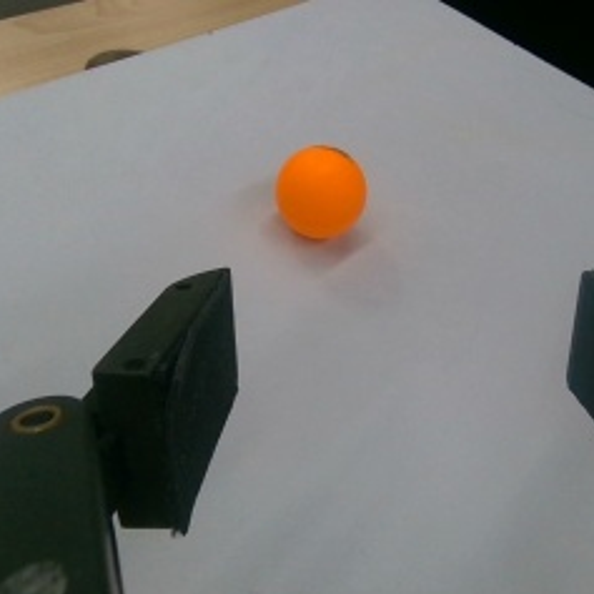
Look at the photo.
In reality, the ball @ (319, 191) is 4 centimetres wide.
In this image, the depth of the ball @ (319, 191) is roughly 23 centimetres.
